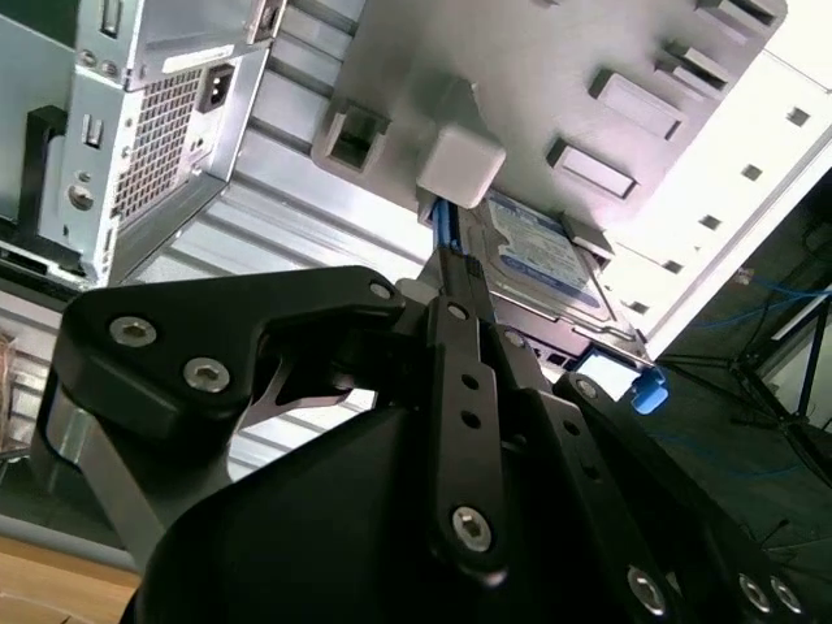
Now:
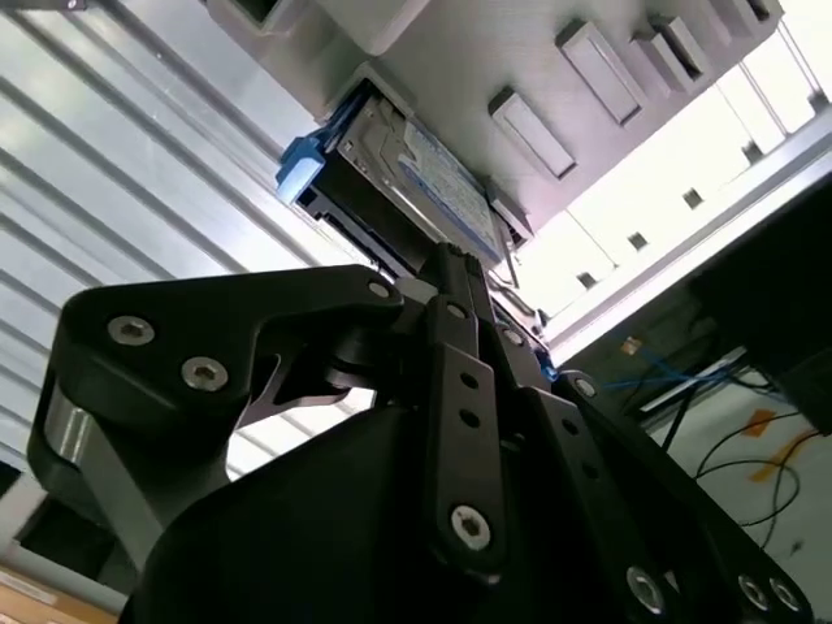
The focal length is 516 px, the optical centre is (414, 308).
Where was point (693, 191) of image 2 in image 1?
[751, 166]
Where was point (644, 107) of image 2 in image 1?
[682, 120]
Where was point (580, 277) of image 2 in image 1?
[666, 266]
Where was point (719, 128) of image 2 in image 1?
[759, 108]
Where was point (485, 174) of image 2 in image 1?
[559, 211]
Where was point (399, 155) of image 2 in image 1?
[498, 248]
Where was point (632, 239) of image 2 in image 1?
[705, 222]
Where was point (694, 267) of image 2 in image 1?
[772, 228]
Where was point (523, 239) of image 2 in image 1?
[606, 260]
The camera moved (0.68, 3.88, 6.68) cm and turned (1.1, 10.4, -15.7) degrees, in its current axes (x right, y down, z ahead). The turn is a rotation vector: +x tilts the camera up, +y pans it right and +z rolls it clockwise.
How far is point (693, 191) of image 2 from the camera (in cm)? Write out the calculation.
Same point in image 1: (751, 166)
Lens distortion: small
Corrected for the turn = (751, 166) rotated by (-1.1, -10.4, 15.7) degrees = (651, 264)
Shift in y = 264 − 191 = 73 px
Pixels from centre = 264 − 308 = -44 px
Depth = (focal length × move down − pixels from centre × move ahead) / shift = (516 × 3.88 − (-44) × 6.68) / 73 = (2002.08 − (-293.92)) / 73 = 2296 / 73 = 31.5 cm
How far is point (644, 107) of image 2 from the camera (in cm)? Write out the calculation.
Same point in image 1: (682, 120)
Lens distortion: small
Corrected for the turn = (682, 120) rotated by (-1.1, -10.4, 15.7) degrees = (607, 206)
Shift in y = 206 − 107 = 99 px
Pixels from centre = 206 − 308 = -102 px
Depth = (focal length × move down − pixels from centre × move ahead) / shift = (516 × 3.88 − (-102) × 6.68) / 99 = (2002.08 − (-681.36)) / 99 = 2683.44 / 99 = 27.1 cm
